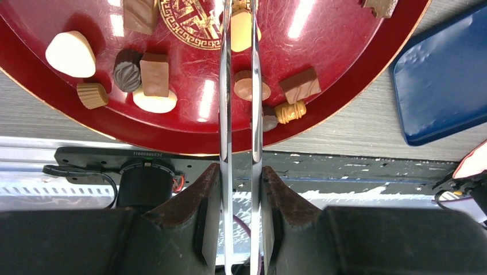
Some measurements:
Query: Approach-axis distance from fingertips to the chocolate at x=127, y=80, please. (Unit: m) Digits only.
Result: 0.083
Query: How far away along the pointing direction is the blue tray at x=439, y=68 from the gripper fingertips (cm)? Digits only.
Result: 13.1
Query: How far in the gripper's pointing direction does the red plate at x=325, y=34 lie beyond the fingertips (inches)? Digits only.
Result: 4.6
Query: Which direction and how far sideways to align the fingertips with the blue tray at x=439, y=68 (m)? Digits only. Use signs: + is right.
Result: 0.200
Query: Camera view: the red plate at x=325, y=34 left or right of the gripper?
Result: right
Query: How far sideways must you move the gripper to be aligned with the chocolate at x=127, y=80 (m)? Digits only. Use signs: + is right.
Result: -0.091
